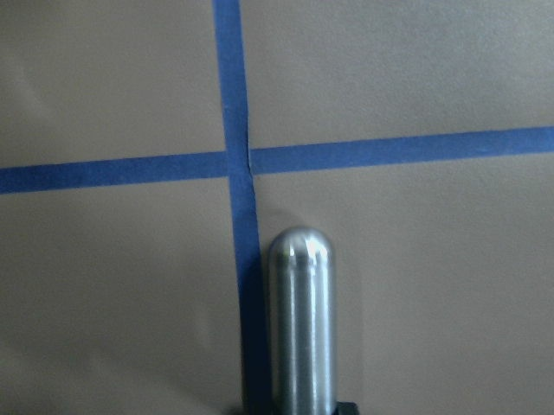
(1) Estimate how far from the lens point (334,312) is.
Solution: 153 millimetres
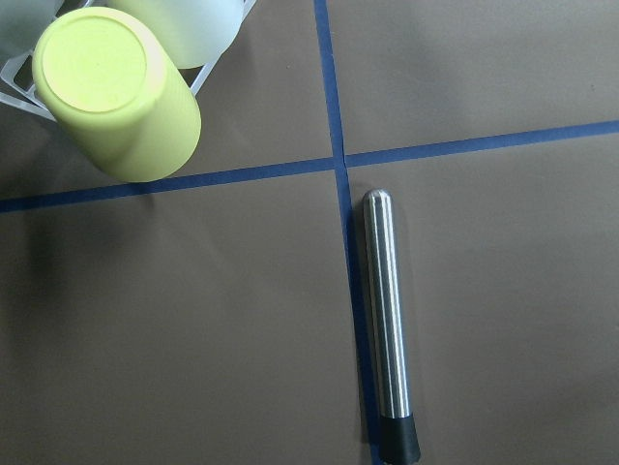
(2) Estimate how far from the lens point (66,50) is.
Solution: 196 millimetres
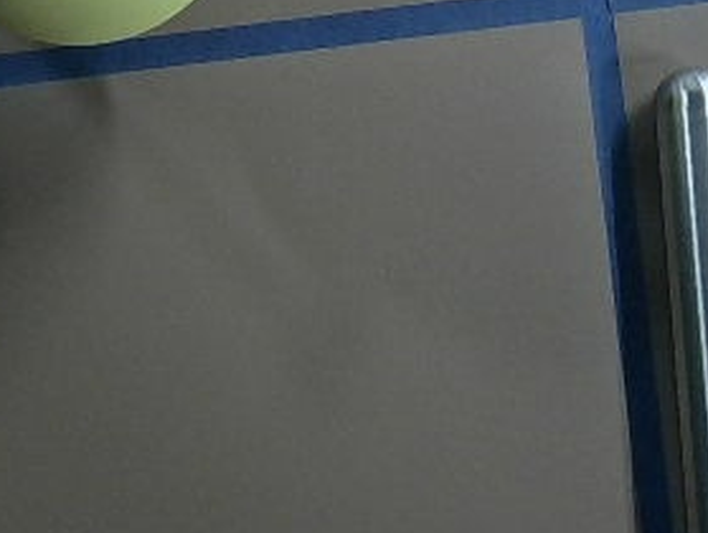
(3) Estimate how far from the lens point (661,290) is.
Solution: 348 millimetres
